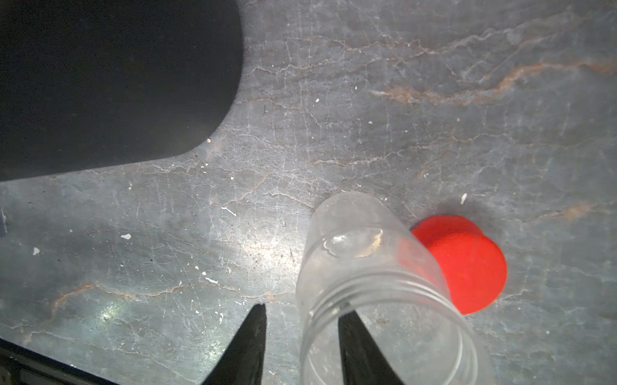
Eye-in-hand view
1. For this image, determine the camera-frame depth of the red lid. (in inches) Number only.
6
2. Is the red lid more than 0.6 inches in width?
yes
